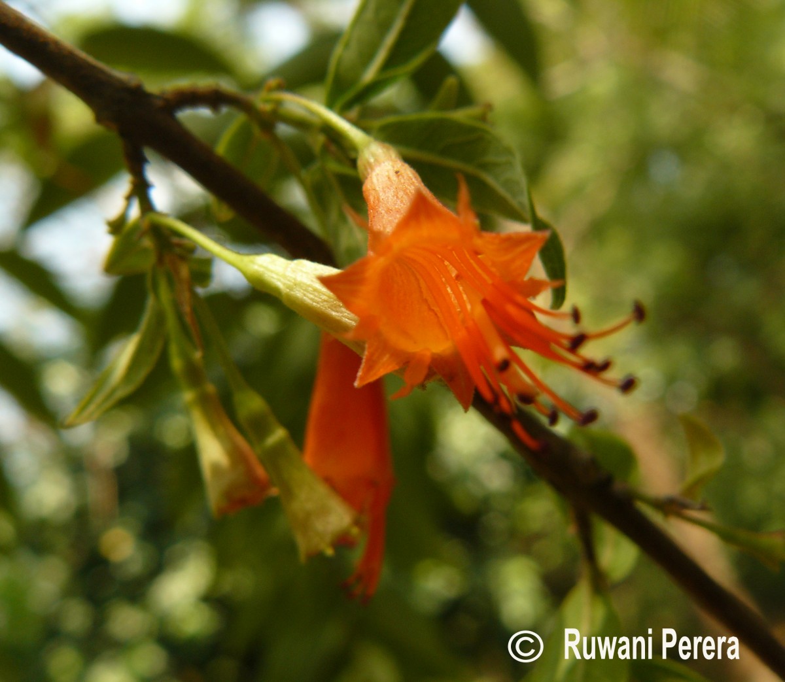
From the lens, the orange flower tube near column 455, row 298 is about 2.4 in away.
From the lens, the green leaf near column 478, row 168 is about 2.9 in away.
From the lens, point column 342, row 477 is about 3.0 in away.
